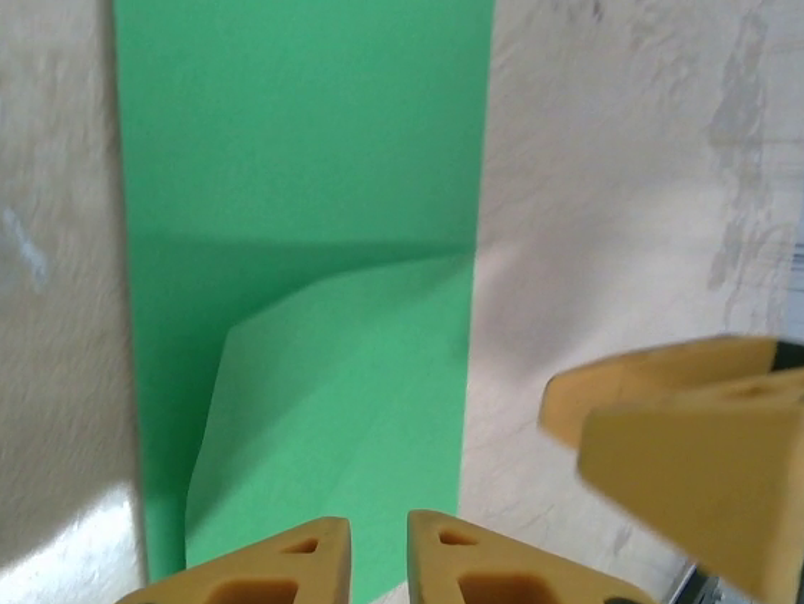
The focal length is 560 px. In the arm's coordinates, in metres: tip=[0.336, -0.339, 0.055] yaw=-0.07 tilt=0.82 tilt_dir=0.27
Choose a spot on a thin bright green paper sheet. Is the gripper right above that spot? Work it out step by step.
Thin bright green paper sheet: pixel (304, 128)
Where the gripper would land: (251, 466)
Offset right in the image ≈ 0.013 m
Offset up in the image ≈ 0.069 m
Image right, in the arm's axes = (cos(yaw), sin(yaw)) = (cos(-0.07), sin(-0.07)) = (0.998, -0.070)
Image up, in the arm's axes = (-sin(yaw), cos(yaw)) = (0.070, 0.998)
Move = offset right × image right + offset up × image up = 0.013 × (0.998, -0.070) + 0.069 × (0.070, 0.998) = (0.018, 0.068) m
Goal = tip + move = (0.336, -0.339) + (0.018, 0.068) = (0.354, -0.271) m
Distance to move = √(0.018² + 0.068²) = 0.070 m
Lined up (within 0.02 m)? 0.070 ≥ 0.02, so no
